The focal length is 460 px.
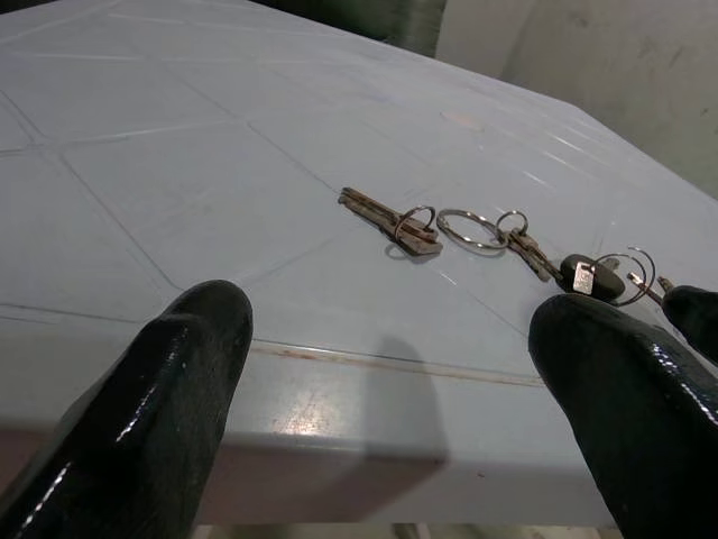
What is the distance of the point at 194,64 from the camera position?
350 millimetres

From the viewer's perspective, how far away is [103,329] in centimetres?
12.2

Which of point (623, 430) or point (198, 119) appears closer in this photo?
point (623, 430)

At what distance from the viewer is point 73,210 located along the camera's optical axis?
0.16 m

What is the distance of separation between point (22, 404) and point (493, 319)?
0.523 feet

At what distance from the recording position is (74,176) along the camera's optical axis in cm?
17.7

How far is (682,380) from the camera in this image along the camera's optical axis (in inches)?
2.52

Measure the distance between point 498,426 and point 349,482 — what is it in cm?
5.0

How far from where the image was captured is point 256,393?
0.12m

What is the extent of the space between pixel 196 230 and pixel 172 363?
11.8cm

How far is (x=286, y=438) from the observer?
0.12 m

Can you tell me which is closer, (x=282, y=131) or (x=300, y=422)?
(x=300, y=422)

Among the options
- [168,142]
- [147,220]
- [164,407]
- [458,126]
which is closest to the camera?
[164,407]

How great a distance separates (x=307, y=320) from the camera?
15.3 cm

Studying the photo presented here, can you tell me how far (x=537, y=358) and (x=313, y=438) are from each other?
60mm

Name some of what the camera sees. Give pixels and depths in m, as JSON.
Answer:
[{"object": "keys", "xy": [387, 220], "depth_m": 0.225}]

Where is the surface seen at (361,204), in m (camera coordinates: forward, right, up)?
(0.233, -0.002, 0.032)

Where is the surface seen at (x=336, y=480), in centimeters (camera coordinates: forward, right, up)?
(12.3, -0.8, -5.8)
